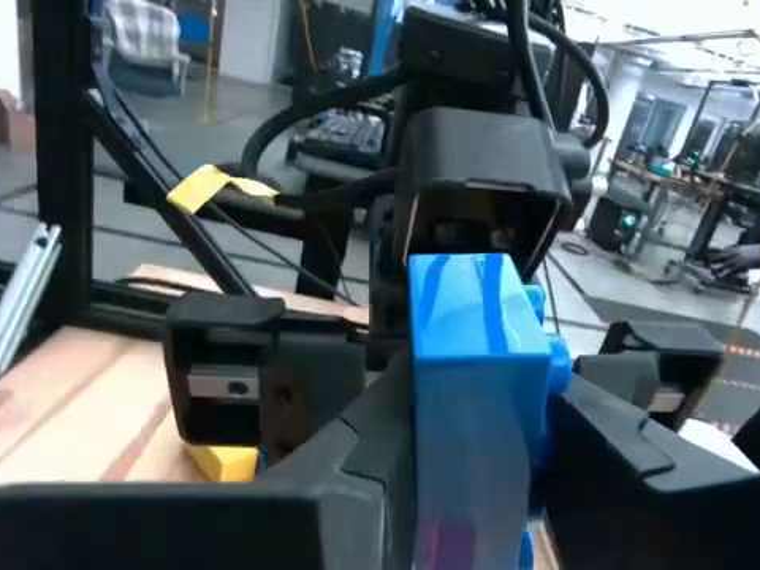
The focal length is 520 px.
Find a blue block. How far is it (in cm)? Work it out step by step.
Pixel: (488, 361)
Edges: (415, 413), (544, 409)
Size in pixels = √((544 - 415)² + (413 - 409)²) = 129 px
True size ≈ 2.0 cm
Distance from the camera = focal length · true size / size in pixels = 520 · 2.0 / 129 = 8.1 cm
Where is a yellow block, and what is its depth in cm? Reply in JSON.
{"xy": [227, 464], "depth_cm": 37.9}
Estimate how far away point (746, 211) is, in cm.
430.7
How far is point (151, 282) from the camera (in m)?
0.63
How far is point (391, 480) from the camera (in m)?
0.07
